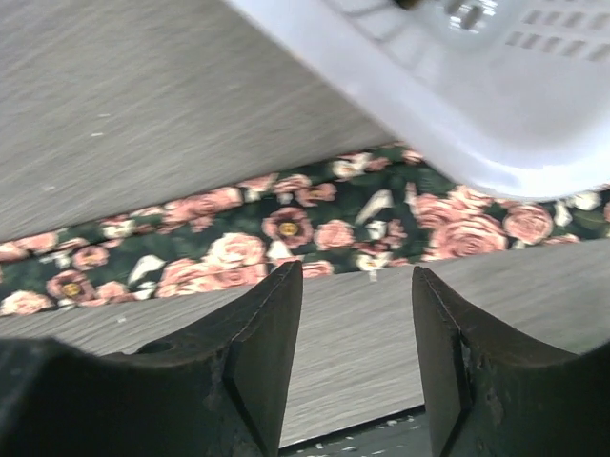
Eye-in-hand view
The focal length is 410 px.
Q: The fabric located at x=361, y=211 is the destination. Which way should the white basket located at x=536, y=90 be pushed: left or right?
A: Left.
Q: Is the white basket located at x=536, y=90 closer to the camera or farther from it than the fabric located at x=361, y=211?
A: Closer.
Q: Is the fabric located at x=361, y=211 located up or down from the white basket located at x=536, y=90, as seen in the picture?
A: Down.
